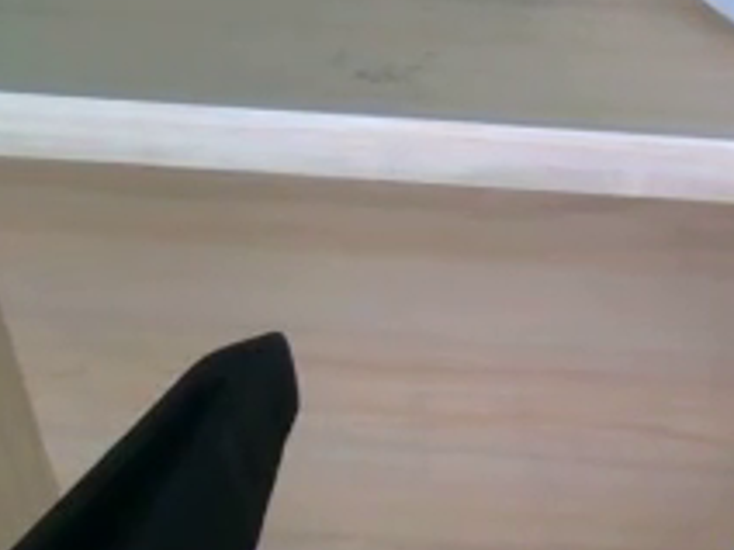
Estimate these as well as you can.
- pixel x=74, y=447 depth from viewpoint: 1.070m
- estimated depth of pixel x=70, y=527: 0.100m
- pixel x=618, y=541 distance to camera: 0.998m
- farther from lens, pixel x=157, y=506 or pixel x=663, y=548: pixel x=663, y=548
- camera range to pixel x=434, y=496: 1.023m
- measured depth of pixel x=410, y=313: 0.928m
